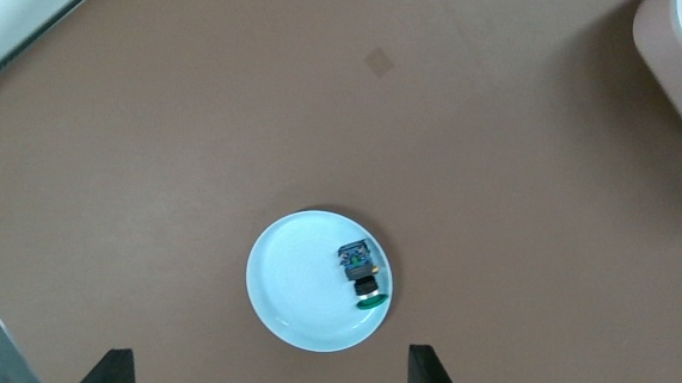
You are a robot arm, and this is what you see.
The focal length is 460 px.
<question>How far does the hand have to reach forward to get level with the light blue plate near x=301, y=291, in centimetres?</question>
<answer>42.3 centimeters</answer>
<question>In the left-right direction, how far is the light blue plate near x=301, y=291 from the fingers, in centimetres?</question>
<answer>right by 0.7 centimeters</answer>
